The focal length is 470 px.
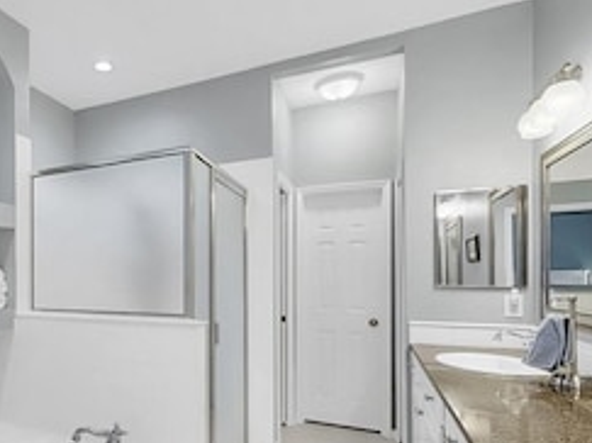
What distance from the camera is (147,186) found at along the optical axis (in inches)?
86.0

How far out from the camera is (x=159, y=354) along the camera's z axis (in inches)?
77.0

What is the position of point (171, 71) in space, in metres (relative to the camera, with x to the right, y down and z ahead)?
(-0.86, -0.96, 3.09)

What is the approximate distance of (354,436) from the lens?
3.65 metres

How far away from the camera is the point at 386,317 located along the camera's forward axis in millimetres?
3861

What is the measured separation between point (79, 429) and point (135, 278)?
0.74 m

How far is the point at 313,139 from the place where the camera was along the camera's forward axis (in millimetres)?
3998

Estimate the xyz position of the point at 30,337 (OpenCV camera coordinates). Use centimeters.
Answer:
(-131, 57, 201)

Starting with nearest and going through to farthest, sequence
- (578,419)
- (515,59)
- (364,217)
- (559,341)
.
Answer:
(578,419) < (559,341) < (515,59) < (364,217)

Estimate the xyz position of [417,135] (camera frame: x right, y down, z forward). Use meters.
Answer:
(0.54, -0.44, 3.00)

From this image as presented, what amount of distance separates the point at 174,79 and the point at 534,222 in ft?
7.06

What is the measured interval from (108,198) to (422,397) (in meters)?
1.68

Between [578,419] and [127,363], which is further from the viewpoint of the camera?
[127,363]

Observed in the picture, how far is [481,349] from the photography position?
2.70 metres

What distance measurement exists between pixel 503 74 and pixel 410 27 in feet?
1.70

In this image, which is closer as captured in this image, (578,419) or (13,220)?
(578,419)

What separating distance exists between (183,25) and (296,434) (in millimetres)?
2871

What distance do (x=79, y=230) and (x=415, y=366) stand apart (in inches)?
68.6

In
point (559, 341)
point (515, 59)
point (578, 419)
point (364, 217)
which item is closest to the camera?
point (578, 419)

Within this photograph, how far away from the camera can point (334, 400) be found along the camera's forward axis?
152 inches

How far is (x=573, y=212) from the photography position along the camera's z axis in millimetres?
2348

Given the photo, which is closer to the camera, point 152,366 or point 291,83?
point 152,366

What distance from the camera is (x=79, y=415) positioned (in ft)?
6.35
